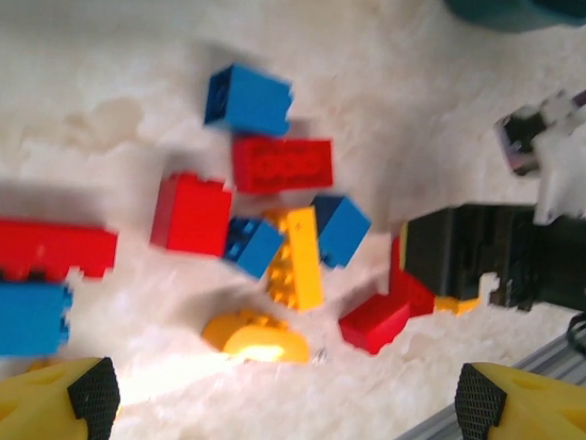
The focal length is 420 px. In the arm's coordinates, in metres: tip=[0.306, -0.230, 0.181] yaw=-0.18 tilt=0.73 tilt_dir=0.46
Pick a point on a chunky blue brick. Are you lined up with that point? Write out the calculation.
Chunky blue brick: at (5, 320)
Going straight down, the gripper lands at: (111, 280)
Offset right in the picture ≈ -0.050 m
Offset up in the picture ≈ -0.009 m
Picture right, in the arm's axes = (cos(yaw), sin(yaw)) = (cos(-0.18), sin(-0.18)) = (0.984, -0.179)
Picture up, in the arm's axes = (-sin(yaw), cos(yaw)) = (0.179, 0.984)
Move = offset right × picture right + offset up × picture up = -0.050 × (0.984, -0.179) + (-0.009) × (0.179, 0.984) = (-0.051, 0.000) m
New position = tip + move = (0.306, -0.230) + (-0.051, 0.000) = (0.255, -0.230) m
Length of the move = √((-0.051)² + 0.000²) = 0.051 m
Lined up (within 0.02 m)? 0.051 ≥ 0.02, so no
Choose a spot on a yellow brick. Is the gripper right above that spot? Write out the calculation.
Yellow brick: at (294, 283)
Going straight down, the gripper lands at: (111, 280)
Offset right in the picture ≈ 0.100 m
Offset up in the picture ≈ -0.007 m
Picture right, in the arm's axes = (cos(yaw), sin(yaw)) = (cos(-0.18), sin(-0.18)) = (0.984, -0.179)
Picture up, in the arm's axes = (-sin(yaw), cos(yaw)) = (0.179, 0.984)
Move = offset right × picture right + offset up × picture up = 0.100 × (0.984, -0.179) + (-0.007) × (0.179, 0.984) = (0.097, -0.025) m
New position = tip + move = (0.306, -0.230) + (0.097, -0.025) = (0.403, -0.255) m
Length of the move = √(0.097² + (-0.025)²) = 0.100 m
Lined up (within 0.02 m)? 0.100 ≥ 0.02, so no
